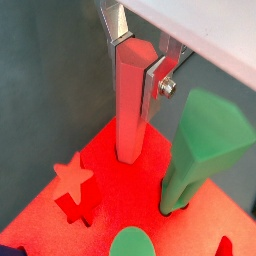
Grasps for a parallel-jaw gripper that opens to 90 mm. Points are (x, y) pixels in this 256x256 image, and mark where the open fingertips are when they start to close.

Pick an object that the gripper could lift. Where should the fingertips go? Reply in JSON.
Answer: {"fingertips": [[52, 220], [102, 171]]}

